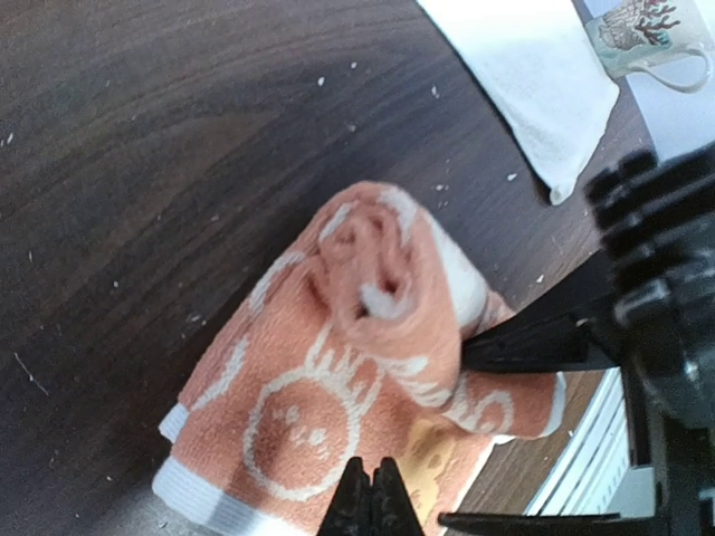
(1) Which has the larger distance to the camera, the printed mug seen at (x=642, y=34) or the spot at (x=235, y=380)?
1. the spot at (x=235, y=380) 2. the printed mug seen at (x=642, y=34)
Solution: 2
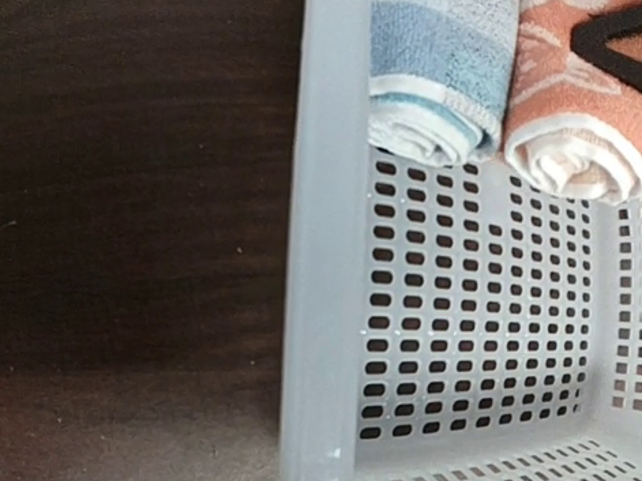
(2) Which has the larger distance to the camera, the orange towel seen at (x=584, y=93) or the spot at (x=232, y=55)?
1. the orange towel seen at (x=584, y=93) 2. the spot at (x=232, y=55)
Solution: 2
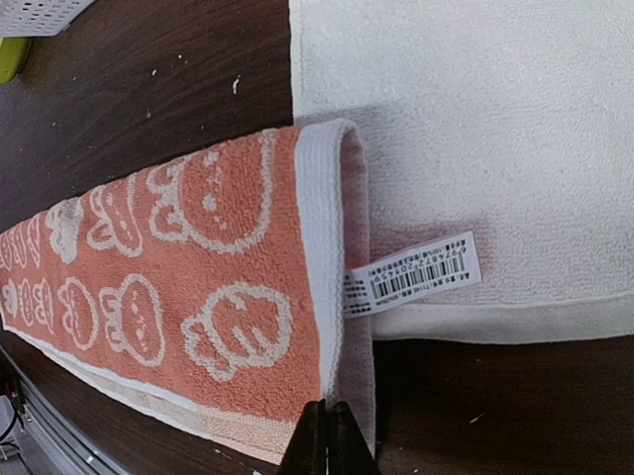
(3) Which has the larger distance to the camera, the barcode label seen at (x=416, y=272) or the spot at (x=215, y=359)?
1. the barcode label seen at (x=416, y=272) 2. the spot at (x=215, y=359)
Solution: 2
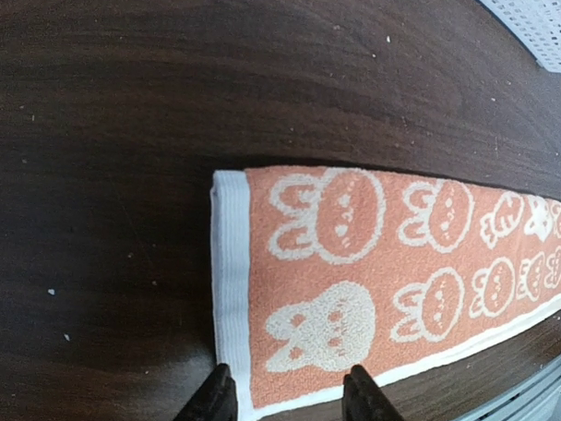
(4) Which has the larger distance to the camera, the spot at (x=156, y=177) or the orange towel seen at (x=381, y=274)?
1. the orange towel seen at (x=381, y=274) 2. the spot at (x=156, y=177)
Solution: 1
